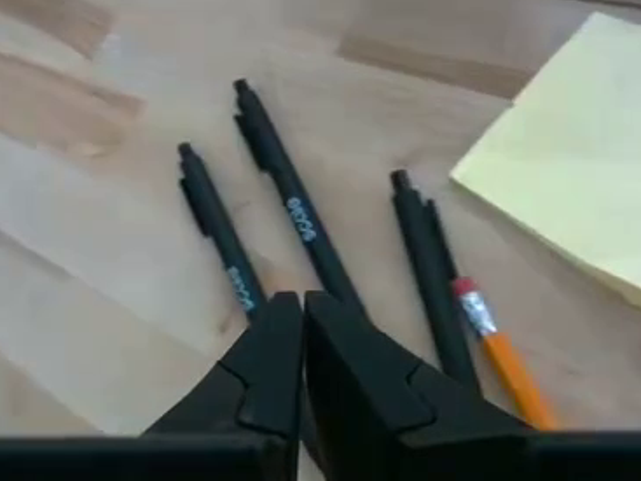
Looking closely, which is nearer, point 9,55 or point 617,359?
point 617,359

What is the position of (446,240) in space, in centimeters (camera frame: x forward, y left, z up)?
(20.0, -4.2, 0.0)

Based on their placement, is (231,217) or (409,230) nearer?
(409,230)

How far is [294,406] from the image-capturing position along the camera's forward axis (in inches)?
2.58

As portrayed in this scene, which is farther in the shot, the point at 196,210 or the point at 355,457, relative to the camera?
the point at 196,210

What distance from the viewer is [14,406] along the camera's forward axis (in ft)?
0.77

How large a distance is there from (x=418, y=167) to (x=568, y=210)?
5.2cm

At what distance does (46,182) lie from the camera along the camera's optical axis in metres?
0.27

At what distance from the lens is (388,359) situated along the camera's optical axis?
0.08m

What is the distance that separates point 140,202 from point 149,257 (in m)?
0.03

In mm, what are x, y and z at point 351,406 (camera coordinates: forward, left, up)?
(77, -4, -22)

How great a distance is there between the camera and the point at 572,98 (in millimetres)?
200

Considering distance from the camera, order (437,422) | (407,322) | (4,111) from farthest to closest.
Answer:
1. (4,111)
2. (407,322)
3. (437,422)

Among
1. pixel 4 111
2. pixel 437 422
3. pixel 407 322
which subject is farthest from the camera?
pixel 4 111

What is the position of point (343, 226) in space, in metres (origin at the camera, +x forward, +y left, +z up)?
(0.214, -0.008, 0.005)

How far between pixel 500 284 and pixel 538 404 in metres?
0.04

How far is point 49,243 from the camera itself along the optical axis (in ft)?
0.83

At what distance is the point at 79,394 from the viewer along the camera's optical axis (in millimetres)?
226

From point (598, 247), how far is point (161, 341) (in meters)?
0.16

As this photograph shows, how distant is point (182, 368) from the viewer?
0.22m

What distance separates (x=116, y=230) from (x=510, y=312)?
0.533 ft

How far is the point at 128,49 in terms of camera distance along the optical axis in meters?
0.28

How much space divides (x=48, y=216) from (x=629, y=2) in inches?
9.94
